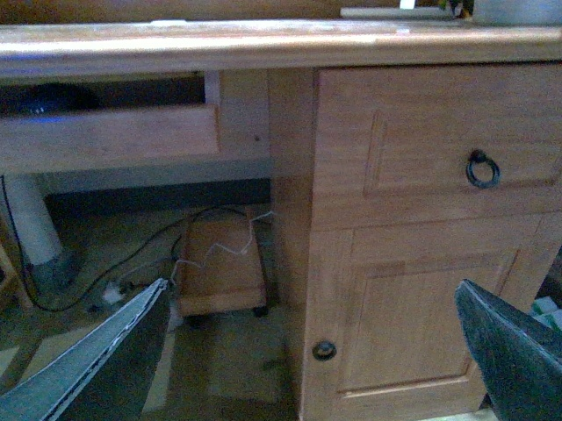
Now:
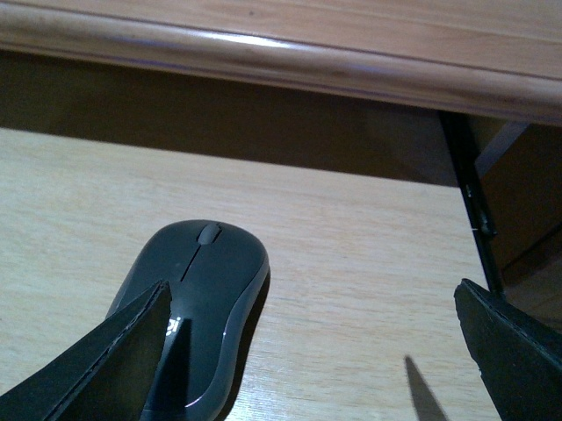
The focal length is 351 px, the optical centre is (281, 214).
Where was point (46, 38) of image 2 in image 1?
out of view
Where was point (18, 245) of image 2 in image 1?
out of view
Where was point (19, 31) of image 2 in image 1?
out of view
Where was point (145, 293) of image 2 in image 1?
on the gripper
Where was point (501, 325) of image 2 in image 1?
on the gripper
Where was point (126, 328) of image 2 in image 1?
on the gripper
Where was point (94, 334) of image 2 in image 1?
on the gripper
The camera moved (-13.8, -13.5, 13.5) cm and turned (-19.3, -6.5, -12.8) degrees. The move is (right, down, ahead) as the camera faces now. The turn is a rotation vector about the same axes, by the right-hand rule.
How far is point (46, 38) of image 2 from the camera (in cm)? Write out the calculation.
Same point in image 1: out of view, so can't triangulate
Depth: about 16.8 cm
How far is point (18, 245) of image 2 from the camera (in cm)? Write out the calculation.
Same point in image 1: out of view, so can't triangulate
Depth: about 17.4 cm
